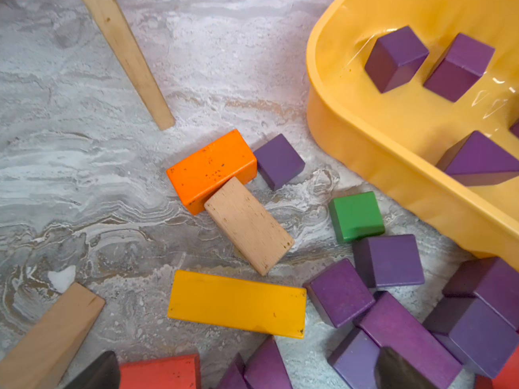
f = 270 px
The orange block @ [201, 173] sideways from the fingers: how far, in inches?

1.3 inches to the left, roughly.

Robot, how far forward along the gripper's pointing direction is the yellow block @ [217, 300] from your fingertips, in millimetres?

The yellow block @ [217, 300]: 71 millimetres.

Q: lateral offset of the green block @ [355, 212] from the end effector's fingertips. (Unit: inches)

Just about 3.0 inches to the right.

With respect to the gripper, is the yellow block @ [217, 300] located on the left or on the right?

The yellow block @ [217, 300]? left.

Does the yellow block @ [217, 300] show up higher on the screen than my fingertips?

Yes.

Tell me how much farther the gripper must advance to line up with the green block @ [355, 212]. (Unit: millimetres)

105 millimetres along the approach axis.

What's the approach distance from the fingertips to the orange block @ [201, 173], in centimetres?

Approximately 11.5 centimetres.

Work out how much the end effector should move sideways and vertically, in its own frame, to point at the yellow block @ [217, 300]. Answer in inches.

Move 0.8 inches to the left and 1.7 inches down.

